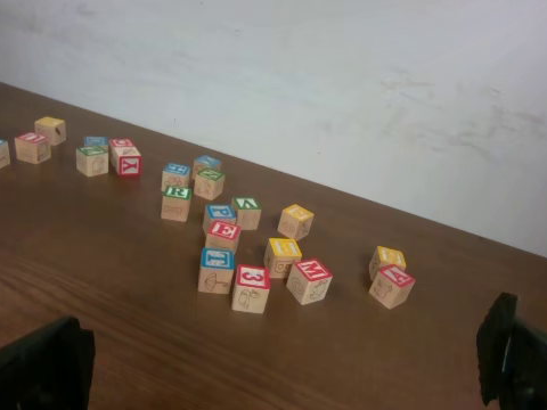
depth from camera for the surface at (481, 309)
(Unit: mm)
425
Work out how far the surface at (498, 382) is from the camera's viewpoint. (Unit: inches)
3.4
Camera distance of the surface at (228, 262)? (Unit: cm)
34.7
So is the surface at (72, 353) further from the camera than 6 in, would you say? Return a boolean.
False
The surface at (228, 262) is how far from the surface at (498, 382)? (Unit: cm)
27.8
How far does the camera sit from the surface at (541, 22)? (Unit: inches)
18.0
